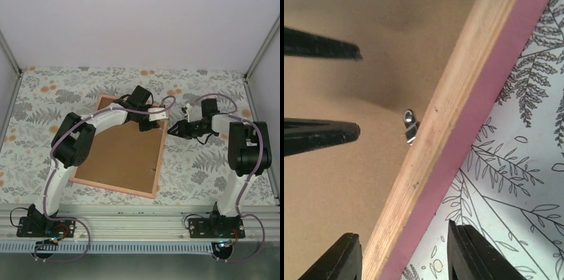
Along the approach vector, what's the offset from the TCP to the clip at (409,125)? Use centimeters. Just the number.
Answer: 5.4
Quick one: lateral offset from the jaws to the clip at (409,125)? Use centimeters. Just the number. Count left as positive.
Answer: -0.2
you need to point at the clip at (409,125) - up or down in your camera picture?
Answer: up
